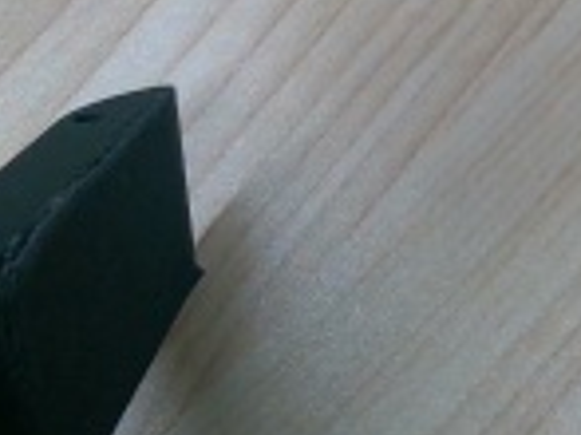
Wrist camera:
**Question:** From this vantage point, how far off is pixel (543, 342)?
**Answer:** 9.9 cm

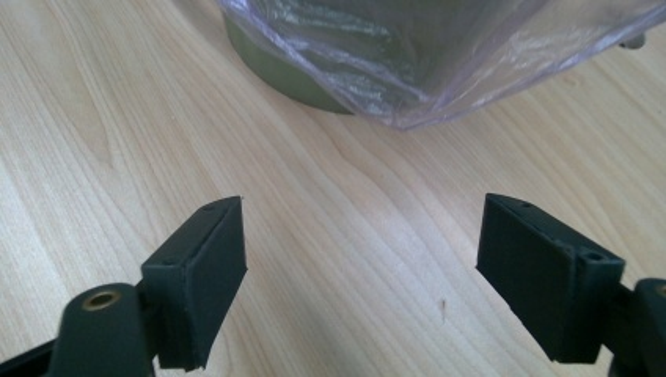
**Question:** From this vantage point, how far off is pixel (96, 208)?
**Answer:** 16.2 cm

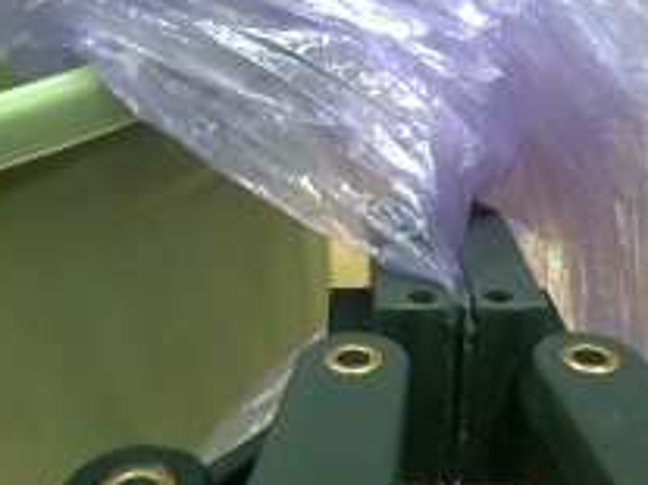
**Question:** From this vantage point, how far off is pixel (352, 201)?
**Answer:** 10.0 cm

